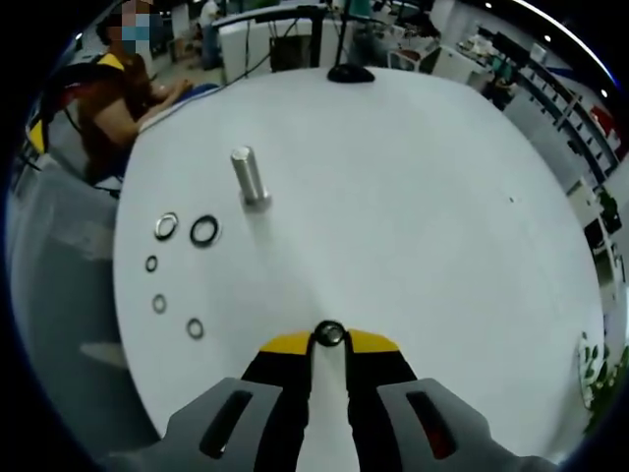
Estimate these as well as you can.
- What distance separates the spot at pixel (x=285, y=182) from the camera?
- 21.2 cm
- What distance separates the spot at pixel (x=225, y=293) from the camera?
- 16.0 cm
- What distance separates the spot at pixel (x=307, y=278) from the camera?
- 17.1 cm
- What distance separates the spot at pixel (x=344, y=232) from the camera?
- 19.2 cm
